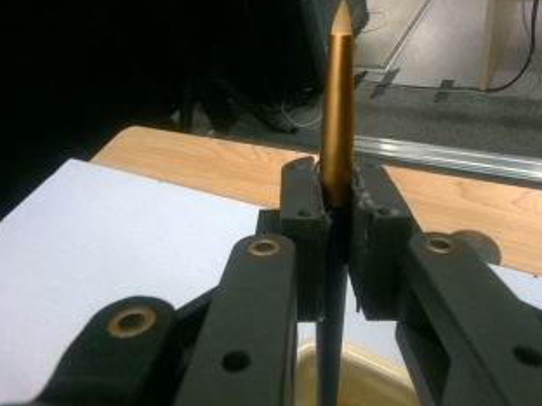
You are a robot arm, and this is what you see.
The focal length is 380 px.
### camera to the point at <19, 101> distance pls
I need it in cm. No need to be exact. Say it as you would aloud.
one hundred one centimetres

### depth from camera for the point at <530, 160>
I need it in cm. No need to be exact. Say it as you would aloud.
one hundred ten centimetres

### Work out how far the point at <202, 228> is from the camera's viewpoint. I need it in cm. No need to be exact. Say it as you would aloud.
forty centimetres

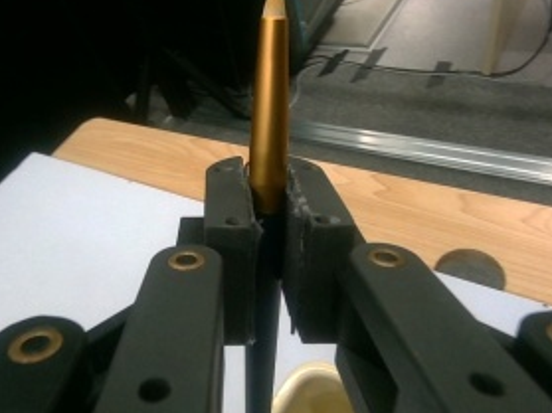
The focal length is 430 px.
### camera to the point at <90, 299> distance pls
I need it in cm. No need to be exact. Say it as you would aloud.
thirty-nine centimetres

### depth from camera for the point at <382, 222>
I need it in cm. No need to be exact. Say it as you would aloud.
forty centimetres

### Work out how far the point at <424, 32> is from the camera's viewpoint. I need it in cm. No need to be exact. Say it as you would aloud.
one hundred seventy centimetres

